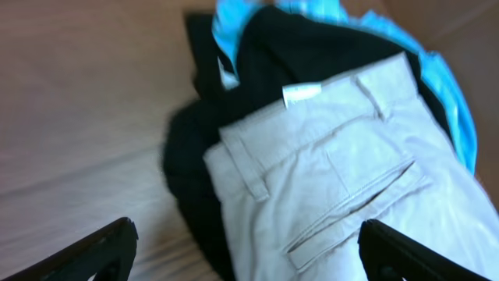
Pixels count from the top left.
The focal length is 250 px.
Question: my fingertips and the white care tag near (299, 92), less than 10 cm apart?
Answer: Nope

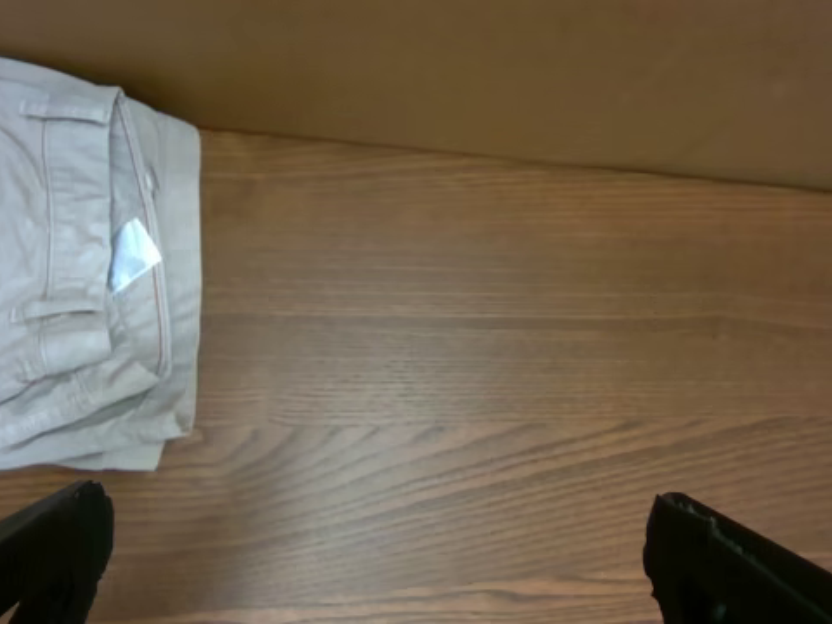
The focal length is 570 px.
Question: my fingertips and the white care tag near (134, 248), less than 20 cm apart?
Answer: Nope

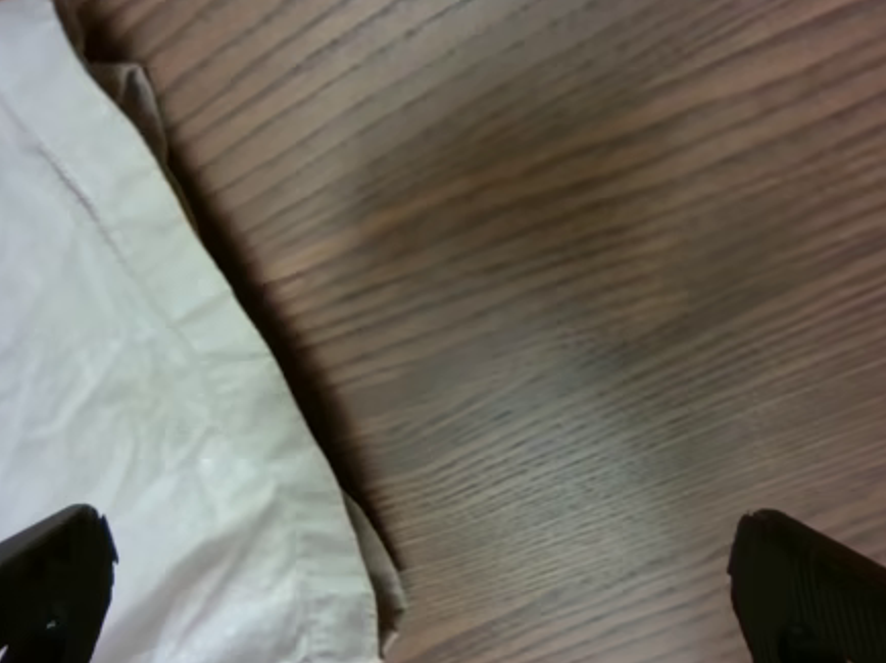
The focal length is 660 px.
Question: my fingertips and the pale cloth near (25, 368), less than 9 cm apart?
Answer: Nope

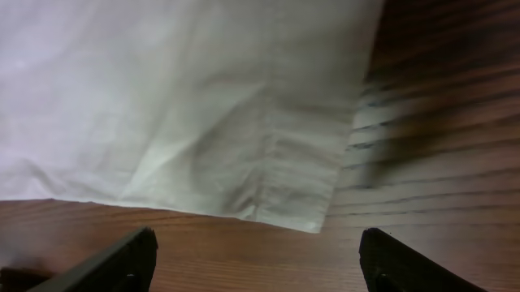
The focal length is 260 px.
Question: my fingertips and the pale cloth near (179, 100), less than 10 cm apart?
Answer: Yep

